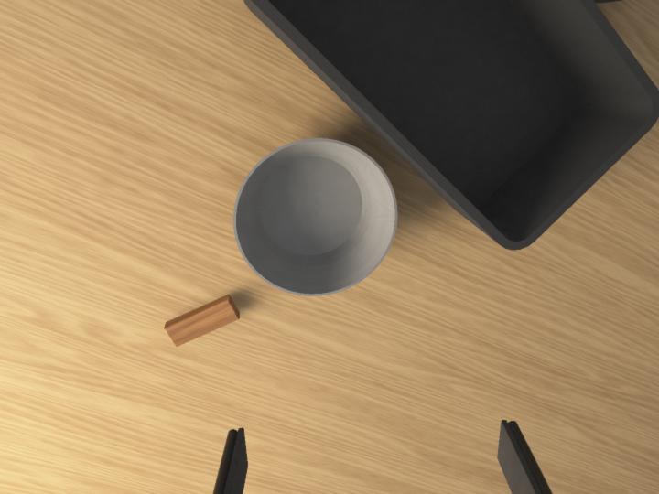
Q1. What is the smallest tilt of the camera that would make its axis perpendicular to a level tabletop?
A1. approx. 22 degrees

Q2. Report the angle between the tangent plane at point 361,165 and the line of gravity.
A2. approx. 25 degrees

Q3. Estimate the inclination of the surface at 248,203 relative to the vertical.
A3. approx. 25 degrees

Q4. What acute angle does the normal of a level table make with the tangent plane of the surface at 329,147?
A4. approx. 25 degrees

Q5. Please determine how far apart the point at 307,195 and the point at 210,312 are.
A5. approx. 116 millimetres

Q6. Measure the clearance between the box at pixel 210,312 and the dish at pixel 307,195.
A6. approx. 46 millimetres

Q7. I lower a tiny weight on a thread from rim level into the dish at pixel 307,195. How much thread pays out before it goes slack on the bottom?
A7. approx. 35 millimetres

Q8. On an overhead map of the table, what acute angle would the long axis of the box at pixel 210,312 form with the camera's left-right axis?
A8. approx. 23 degrees

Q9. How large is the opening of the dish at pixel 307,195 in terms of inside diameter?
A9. approx. 110 millimetres

